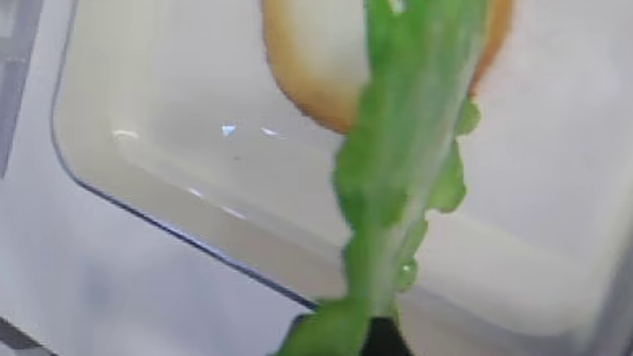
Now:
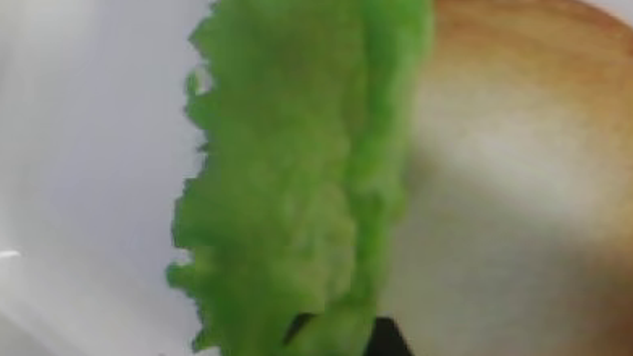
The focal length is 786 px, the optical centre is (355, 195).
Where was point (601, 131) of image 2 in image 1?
out of view
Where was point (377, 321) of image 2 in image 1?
on the gripper
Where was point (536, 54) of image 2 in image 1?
out of view
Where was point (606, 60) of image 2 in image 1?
out of view
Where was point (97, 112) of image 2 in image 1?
[192, 10]
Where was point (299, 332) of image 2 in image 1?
on the gripper
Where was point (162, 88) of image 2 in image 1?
out of view
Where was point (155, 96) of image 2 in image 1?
out of view
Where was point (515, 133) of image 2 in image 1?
out of view
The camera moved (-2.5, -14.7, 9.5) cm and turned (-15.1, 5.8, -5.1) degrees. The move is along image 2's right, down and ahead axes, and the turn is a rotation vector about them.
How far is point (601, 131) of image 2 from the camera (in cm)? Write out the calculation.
In image 1: out of view, so can't triangulate
Estimated depth ≈ 13.2 cm
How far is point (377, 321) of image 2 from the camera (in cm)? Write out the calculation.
In image 1: it moves with the camera, so can't triangulate
Estimated depth ≈ 11.6 cm
